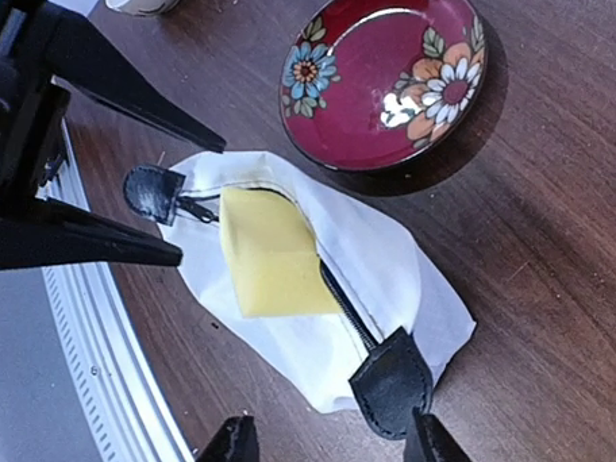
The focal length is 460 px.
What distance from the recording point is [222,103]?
0.400 metres

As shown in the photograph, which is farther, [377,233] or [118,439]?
[118,439]

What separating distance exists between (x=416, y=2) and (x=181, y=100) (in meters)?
0.253

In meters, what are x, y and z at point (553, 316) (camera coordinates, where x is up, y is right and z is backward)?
(-0.049, 0.132, -0.222)

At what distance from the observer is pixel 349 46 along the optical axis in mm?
323

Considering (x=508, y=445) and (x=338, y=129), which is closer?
(x=508, y=445)

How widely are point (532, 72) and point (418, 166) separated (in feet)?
0.317

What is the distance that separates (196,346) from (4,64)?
0.921 feet

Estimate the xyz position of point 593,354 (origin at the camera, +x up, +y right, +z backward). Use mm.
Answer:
(-69, 150, -205)

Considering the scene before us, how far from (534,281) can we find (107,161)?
0.461 metres

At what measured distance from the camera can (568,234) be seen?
0.225 m

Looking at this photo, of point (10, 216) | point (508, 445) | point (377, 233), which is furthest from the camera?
point (508, 445)

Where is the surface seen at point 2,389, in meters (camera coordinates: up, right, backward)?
(-0.253, -0.469, -0.571)

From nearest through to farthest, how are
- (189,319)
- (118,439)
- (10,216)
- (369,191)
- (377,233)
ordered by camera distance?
(10,216)
(377,233)
(369,191)
(189,319)
(118,439)

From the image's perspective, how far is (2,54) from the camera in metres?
0.123

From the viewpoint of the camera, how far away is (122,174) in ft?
1.549

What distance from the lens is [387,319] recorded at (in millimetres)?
165

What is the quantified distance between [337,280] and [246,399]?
0.620 ft

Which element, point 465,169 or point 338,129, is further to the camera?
point 338,129

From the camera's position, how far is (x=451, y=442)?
0.079 m

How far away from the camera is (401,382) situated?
146 mm

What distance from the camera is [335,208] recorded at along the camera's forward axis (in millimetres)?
195

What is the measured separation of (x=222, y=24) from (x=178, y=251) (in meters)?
0.333
